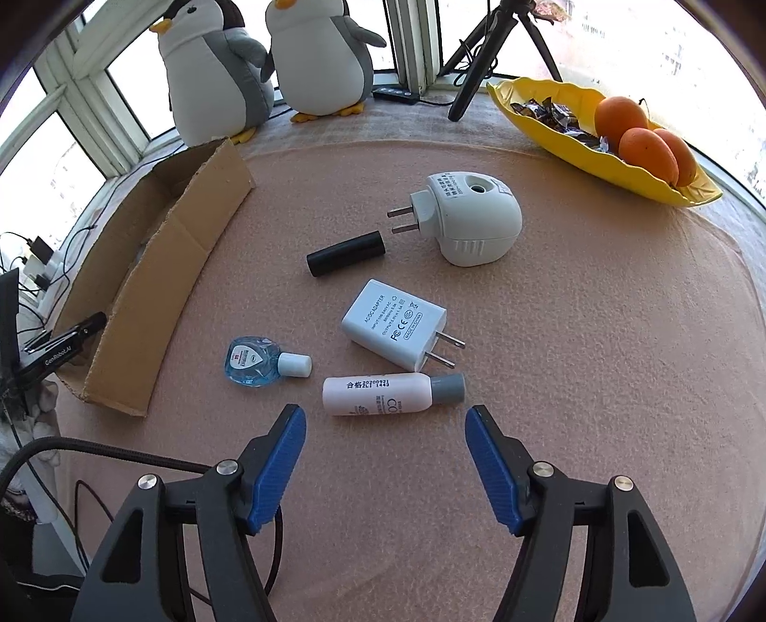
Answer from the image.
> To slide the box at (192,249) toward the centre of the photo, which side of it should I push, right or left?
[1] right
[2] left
[2] left
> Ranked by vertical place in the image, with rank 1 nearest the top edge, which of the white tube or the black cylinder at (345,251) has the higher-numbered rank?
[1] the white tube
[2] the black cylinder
[1] the white tube
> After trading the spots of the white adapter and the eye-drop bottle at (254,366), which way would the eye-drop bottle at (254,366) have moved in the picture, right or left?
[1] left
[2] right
[2] right
